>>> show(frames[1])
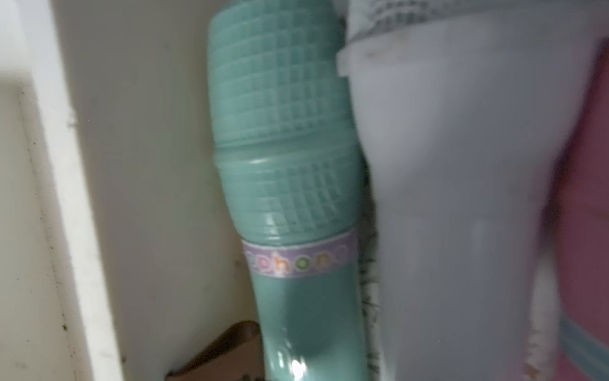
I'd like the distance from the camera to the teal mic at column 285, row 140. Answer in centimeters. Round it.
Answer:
9 cm
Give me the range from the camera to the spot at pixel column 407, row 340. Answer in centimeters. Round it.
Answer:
9 cm
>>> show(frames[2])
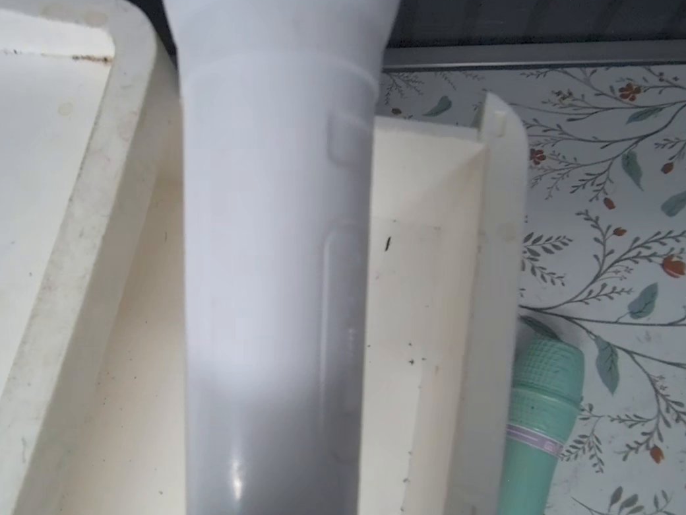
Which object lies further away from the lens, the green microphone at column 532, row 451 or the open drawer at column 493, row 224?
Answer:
the green microphone
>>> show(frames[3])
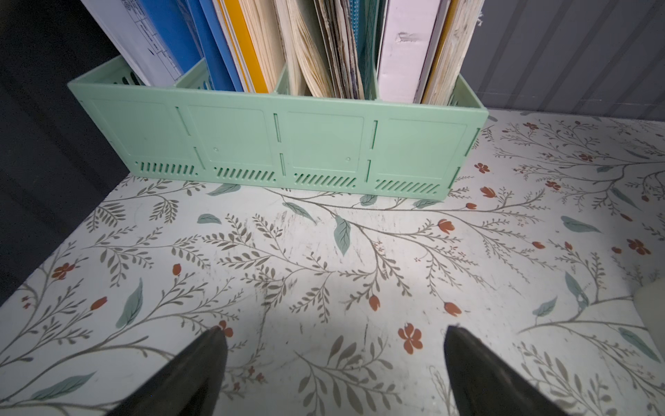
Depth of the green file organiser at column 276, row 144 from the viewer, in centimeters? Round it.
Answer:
21 cm
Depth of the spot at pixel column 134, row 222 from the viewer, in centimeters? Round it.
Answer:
21 cm
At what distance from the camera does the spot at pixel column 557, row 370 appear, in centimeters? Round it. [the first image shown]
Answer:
9 cm
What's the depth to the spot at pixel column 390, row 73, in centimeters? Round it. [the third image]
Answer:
22 cm
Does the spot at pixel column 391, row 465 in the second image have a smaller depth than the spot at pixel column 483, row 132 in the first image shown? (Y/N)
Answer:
N
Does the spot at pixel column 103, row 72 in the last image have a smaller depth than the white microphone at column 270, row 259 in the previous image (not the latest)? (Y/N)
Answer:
N
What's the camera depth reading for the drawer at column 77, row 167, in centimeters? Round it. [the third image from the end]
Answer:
7 cm
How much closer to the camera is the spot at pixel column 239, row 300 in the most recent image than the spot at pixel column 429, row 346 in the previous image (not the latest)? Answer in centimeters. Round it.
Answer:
4 cm
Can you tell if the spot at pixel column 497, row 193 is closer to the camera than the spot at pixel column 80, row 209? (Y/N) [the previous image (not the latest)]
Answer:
N
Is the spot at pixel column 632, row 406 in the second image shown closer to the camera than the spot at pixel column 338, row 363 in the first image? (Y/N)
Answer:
N
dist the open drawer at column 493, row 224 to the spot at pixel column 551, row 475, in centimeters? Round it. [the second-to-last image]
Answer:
22 cm
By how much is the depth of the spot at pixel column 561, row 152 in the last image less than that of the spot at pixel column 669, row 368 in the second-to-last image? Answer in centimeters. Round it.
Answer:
5 cm
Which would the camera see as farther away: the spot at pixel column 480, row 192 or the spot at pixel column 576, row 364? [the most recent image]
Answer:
the spot at pixel column 480, row 192
